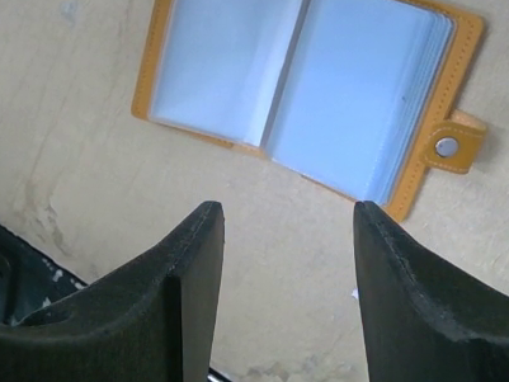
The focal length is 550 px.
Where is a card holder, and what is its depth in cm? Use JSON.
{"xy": [307, 60], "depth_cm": 26.7}
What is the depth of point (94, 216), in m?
0.376
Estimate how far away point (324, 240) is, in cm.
29.4
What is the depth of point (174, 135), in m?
0.331
